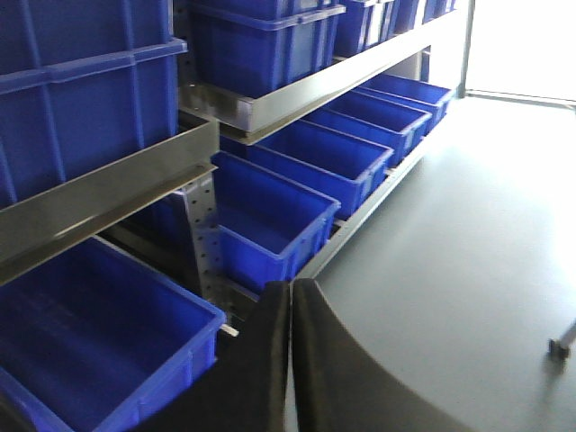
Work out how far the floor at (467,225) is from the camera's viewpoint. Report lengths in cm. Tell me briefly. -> Seen from the camera, the floor at (467,225) lies at a depth of 196.1 cm.
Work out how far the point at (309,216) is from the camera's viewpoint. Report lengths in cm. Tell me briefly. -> Seen from the camera, the point at (309,216) lies at a depth of 146.8 cm.
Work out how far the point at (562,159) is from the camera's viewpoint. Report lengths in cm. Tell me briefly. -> Seen from the camera, the point at (562,159) lies at a depth of 250.9 cm.
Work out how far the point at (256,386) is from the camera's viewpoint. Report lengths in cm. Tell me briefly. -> Seen from the camera, the point at (256,386) lies at a depth of 6.9 cm.
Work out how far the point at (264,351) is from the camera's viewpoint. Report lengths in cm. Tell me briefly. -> Seen from the camera, the point at (264,351) lies at a depth of 8.1 cm.
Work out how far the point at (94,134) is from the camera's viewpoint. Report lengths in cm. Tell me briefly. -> Seen from the camera, the point at (94,134) lies at a depth of 62.4 cm.
